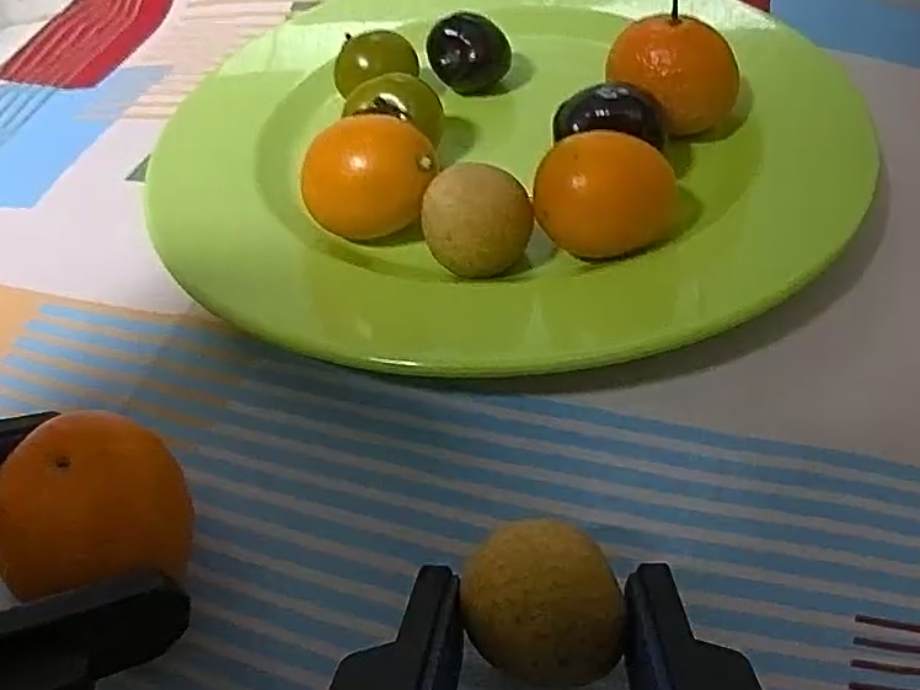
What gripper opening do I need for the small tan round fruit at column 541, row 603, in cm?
2.5
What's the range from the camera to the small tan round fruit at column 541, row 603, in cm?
10.5
